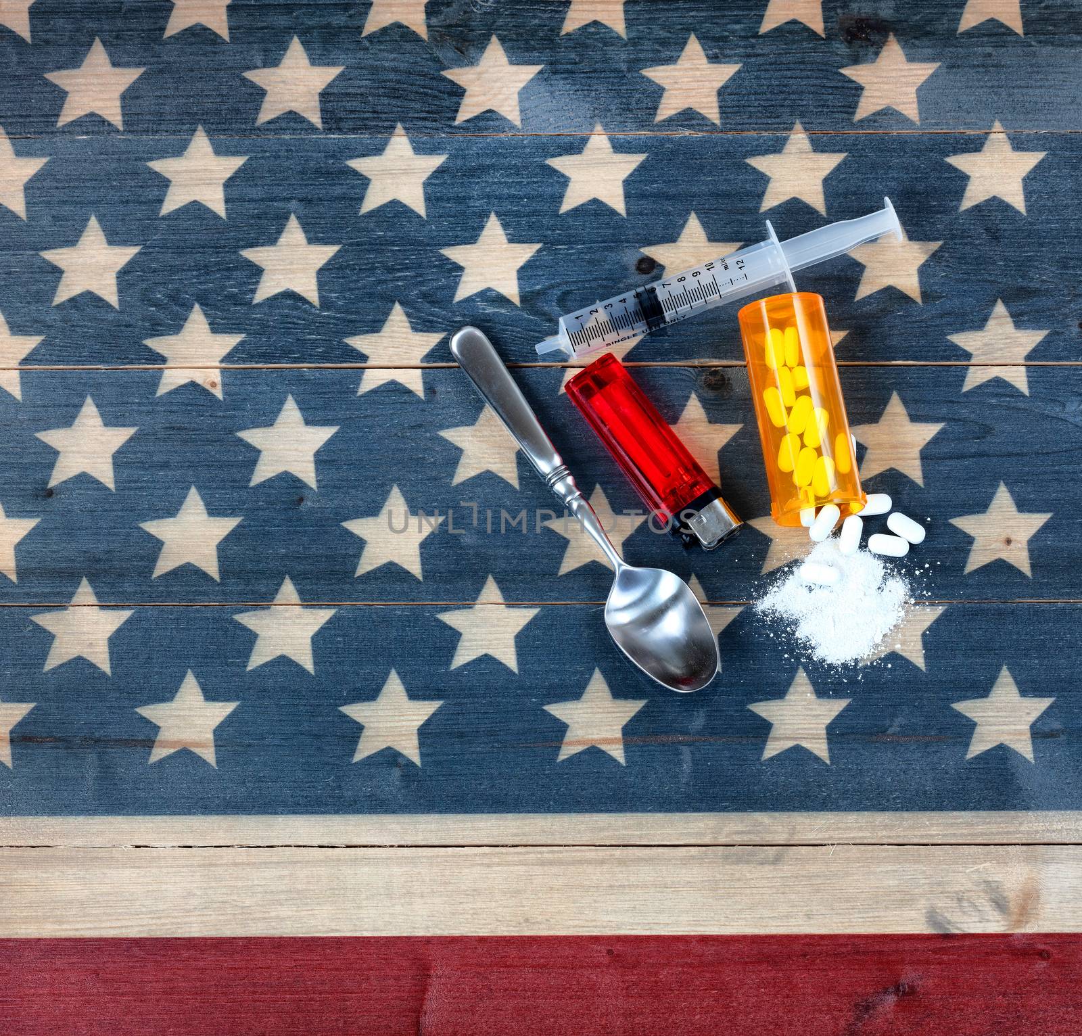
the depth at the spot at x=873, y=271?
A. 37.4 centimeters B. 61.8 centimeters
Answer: A
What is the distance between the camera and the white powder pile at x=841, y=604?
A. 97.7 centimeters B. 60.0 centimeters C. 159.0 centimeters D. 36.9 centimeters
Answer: D
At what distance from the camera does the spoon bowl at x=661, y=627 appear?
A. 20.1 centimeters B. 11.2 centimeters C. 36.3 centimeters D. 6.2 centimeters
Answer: C
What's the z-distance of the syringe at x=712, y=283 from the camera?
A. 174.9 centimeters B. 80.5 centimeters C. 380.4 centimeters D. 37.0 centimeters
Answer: D
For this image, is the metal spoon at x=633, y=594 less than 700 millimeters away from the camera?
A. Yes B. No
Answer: A
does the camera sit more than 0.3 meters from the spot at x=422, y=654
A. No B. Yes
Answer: B
